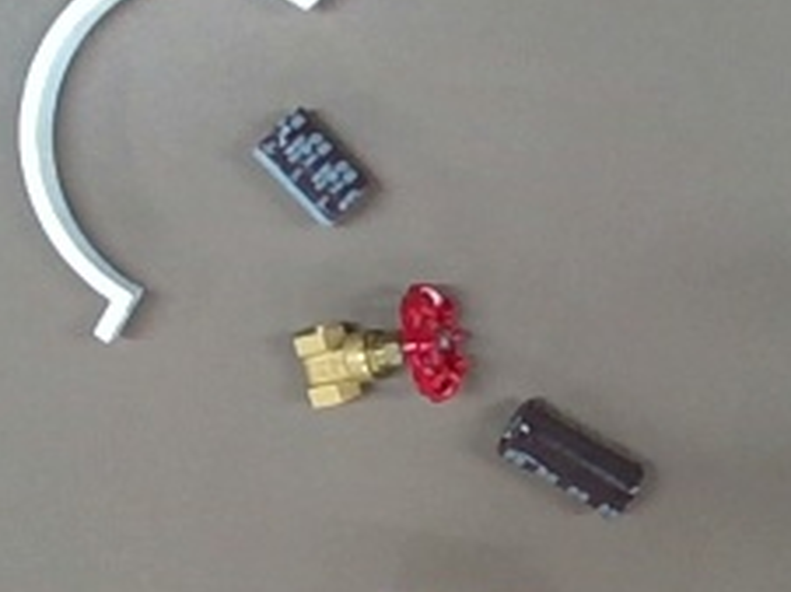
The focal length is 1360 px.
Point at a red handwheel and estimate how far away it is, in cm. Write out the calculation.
Position in the image: (435, 355)
Edges: (434, 288), (434, 401)
Size in the image = 401 - 288 = 113 px
Real size ~ 4.8 cm
Depth = focal length * real size / size in the image = 1360 * 4.8 / 113 = 57.8 cm
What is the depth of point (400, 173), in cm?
61.2
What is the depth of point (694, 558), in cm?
63.8
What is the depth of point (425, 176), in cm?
61.2
